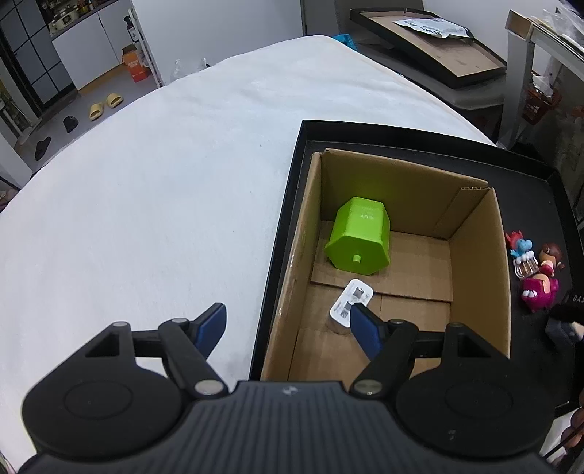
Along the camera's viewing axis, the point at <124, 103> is 137.5 centimeters out.
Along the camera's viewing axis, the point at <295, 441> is 4.3 centimeters out.
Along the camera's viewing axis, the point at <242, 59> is 50.7 centimeters out.
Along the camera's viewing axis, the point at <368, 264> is 22.5 centimeters out.
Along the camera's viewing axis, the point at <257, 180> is 32.4 centimeters out.
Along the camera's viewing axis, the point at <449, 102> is 41.6 centimeters out.
